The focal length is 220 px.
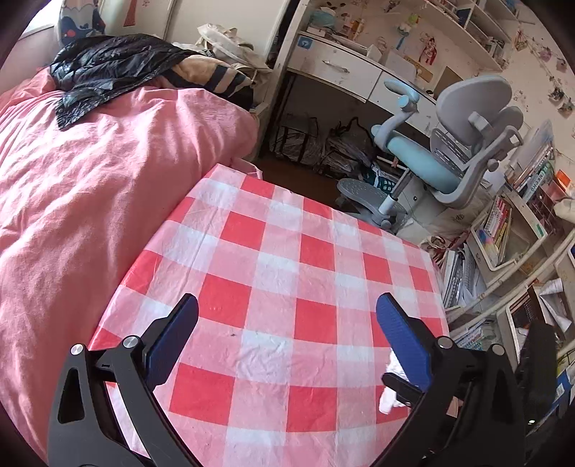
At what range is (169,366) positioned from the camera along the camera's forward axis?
71 millimetres

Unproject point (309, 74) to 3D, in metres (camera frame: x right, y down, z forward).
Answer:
(0.108, -0.721, 0.812)

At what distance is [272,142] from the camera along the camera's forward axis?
1.256 meters

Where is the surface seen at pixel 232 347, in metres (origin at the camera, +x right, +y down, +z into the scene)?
(-0.054, 0.114, 0.198)

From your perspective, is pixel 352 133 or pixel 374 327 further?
pixel 352 133

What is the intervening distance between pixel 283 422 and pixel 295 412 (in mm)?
17

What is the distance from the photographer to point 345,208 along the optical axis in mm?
1122

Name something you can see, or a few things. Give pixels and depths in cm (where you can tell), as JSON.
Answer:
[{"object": "pink duvet", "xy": [90, 173]}, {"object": "black jacket", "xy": [107, 64]}, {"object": "checked tablecloth", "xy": [288, 269], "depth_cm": 28.7}, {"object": "white desk", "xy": [340, 68], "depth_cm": 76.7}, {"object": "tissue", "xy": [390, 399], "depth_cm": 18.4}]

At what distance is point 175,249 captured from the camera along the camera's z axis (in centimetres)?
24.5

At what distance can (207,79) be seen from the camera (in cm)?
46.3

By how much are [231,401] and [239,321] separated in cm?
8.8

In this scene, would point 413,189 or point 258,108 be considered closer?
point 258,108

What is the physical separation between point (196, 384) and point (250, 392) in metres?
0.053

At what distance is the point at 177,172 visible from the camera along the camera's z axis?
1.004 ft

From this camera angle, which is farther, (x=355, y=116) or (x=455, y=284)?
(x=355, y=116)

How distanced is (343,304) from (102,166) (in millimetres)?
380

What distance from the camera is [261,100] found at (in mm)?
842

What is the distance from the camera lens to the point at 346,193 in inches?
37.98
